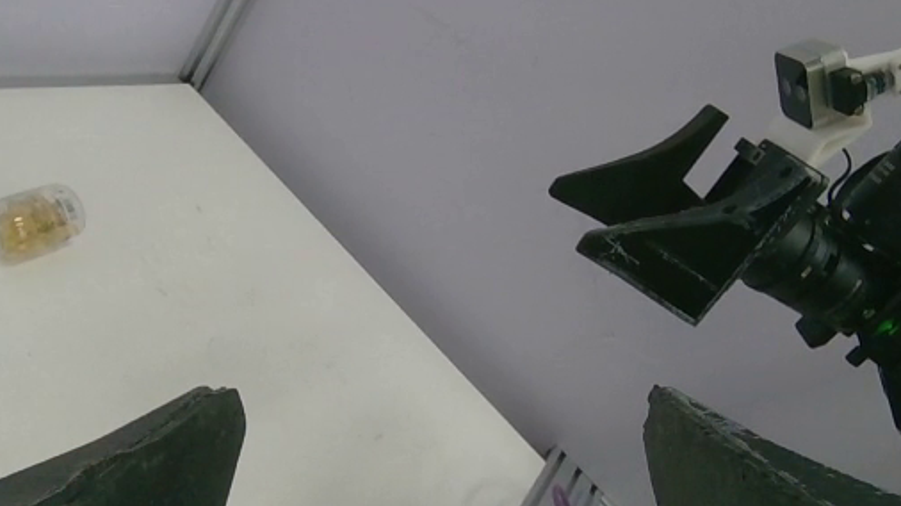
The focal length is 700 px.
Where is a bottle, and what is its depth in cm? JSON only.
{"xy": [27, 225], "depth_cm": 58.6}
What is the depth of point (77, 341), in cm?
58.5
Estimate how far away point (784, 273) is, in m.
0.416
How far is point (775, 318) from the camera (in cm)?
78.2
